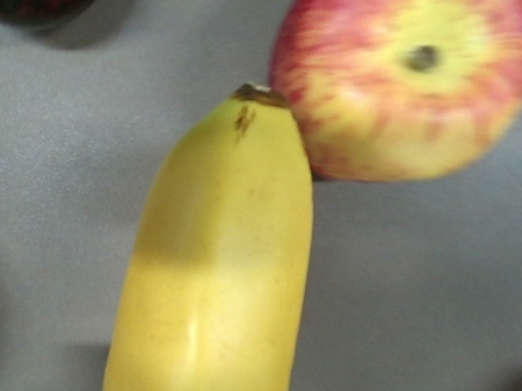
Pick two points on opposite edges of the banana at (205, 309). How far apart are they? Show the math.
Real size: about 4.3 cm
Edge pixels: (121, 297), (299, 324)
Size in pixels = sqrt((299 - 121)^2 + (324 - 297)^2) = 180 px
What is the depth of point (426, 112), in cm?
11.7
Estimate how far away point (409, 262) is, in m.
0.191
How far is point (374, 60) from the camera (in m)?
0.115
